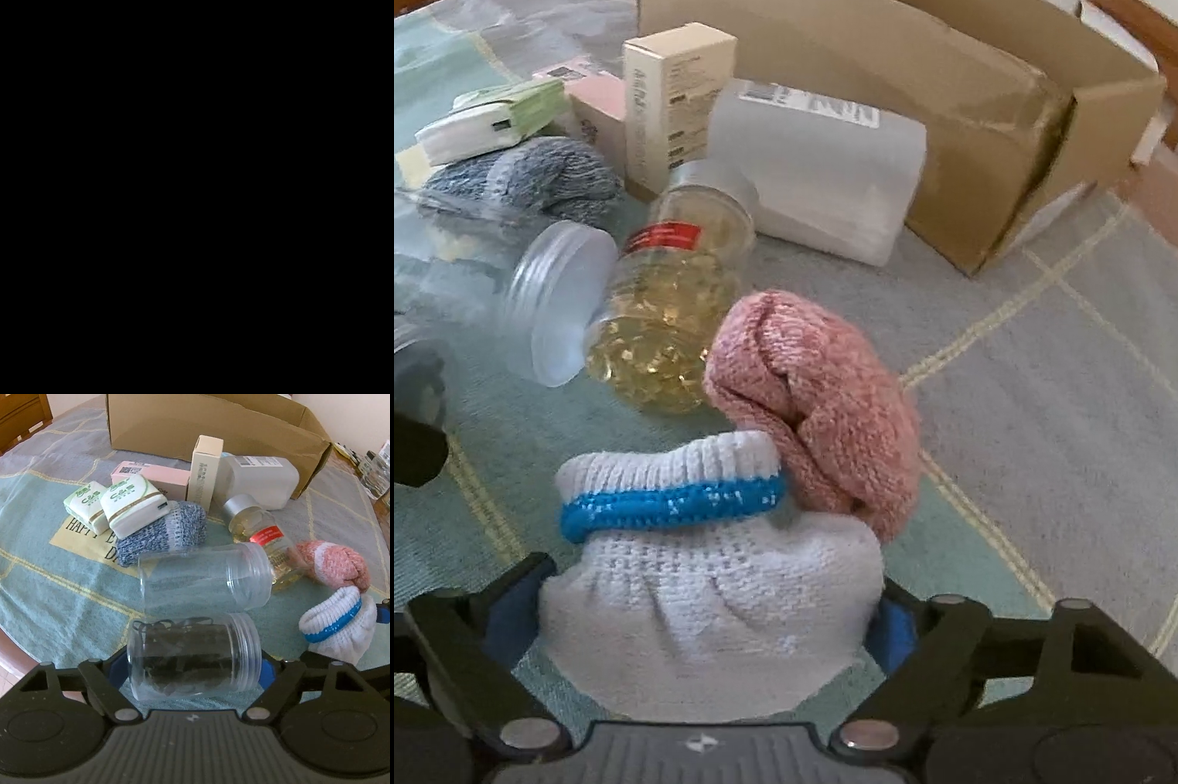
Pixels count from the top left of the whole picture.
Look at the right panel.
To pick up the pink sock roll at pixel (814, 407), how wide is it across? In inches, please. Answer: It measures about 1.2 in.
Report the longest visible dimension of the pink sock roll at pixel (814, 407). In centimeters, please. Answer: It's about 6.1 cm long.
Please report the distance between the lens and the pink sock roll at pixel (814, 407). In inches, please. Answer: Looks like 4.6 in.
